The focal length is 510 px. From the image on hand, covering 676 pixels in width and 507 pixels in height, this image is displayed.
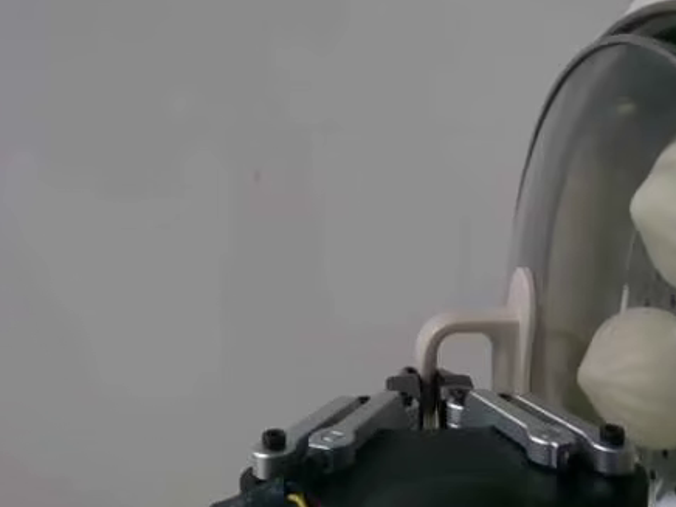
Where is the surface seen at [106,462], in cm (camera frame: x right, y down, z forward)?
(-24.1, 21.9, 56.0)

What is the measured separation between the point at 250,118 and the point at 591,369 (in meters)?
0.413

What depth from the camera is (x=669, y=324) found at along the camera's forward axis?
25.0 centimetres

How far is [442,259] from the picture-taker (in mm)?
521

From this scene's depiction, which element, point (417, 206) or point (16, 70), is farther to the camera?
point (16, 70)

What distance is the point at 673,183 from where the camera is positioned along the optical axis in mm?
193

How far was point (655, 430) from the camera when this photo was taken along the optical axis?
0.241 meters

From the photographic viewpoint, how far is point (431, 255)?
20.60 inches

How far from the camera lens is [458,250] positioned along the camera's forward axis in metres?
0.518

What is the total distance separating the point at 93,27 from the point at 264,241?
0.285m

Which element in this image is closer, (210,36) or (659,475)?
(659,475)

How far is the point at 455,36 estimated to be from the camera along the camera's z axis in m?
0.520

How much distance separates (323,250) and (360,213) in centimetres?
5.4

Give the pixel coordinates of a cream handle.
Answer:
[475, 321]

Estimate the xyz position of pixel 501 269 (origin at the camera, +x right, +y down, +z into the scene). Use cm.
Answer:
(16.9, 1.6, 50.9)

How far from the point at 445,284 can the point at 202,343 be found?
261mm

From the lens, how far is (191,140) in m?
0.552

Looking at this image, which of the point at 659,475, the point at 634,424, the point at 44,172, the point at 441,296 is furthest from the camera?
the point at 44,172
